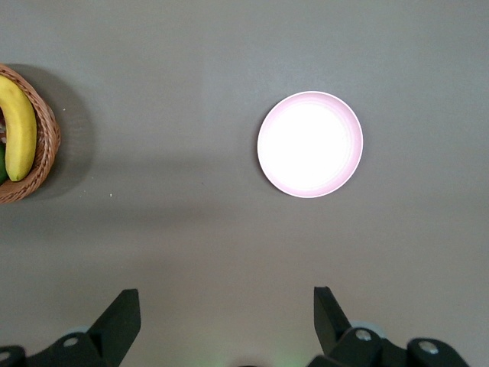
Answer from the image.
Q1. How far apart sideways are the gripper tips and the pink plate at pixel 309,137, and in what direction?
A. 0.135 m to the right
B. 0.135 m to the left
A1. A

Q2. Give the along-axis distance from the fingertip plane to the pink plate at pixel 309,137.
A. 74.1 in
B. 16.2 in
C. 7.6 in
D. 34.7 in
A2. B

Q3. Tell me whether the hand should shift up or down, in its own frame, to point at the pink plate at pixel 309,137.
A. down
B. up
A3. B

